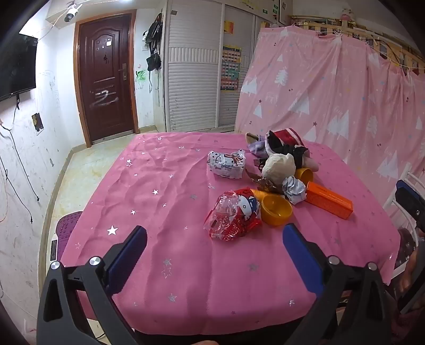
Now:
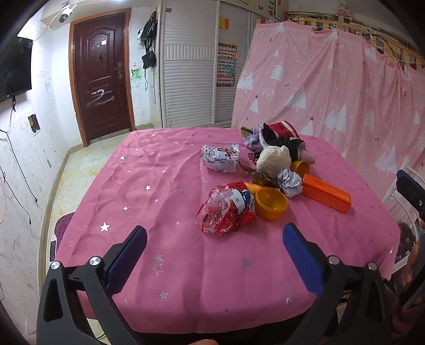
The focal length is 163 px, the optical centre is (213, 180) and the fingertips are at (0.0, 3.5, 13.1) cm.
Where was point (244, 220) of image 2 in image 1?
[251, 226]
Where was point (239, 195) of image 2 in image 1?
[246, 202]
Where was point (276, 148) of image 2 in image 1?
[281, 156]
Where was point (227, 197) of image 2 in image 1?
[235, 204]
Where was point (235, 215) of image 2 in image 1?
[242, 221]
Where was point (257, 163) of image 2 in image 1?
[263, 170]
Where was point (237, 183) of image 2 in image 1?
[244, 190]
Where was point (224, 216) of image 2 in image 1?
[231, 222]
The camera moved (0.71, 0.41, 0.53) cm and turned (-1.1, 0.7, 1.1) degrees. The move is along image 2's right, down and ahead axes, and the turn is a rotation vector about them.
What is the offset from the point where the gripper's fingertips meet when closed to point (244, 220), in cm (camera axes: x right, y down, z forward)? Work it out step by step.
In image 1: (251, 226)
Lens distortion: small
Without the rotation = (251, 226) rotated by (1.1, -0.7, -1.1) degrees = (250, 222)
Shift in x = 250 - 244 = 6 px, too small to triangulate
Estimated depth: about 16.9 cm
Right of the camera = (x - centre x) * depth / focal length = (244 - 213) * 16.9 / 163 = 3.2 cm
Down from the camera = (y - centre y) * depth / focal length = (220 - 180) * 16.9 / 163 = 4.1 cm
Offset = (right, down, depth) - fingertips = (3.2, 4.1, 16.9) - (0.0, 3.5, 13.1) = (3.2, 0.6, 3.8) cm
Between the fingers? no
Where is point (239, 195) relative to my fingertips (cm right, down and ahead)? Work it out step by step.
In image 1: (246, 202)
Lens distortion: small
Without the rotation = (246, 202) rotated by (1.1, -0.7, -1.1) degrees = (244, 198)
Shift in x = 244 - 239 = 5 px, too small to triangulate
Estimated depth: about 17.5 cm
Right of the camera = (x - centre x) * depth / focal length = (239 - 213) * 17.5 / 163 = 2.8 cm
Down from the camera = (y - centre y) * depth / focal length = (195 - 180) * 17.5 / 163 = 1.6 cm
Offset = (right, down, depth) - fingertips = (2.8, 1.6, 17.5) - (0.0, 3.5, 13.1) = (2.8, -1.9, 4.4) cm
Between the fingers? no
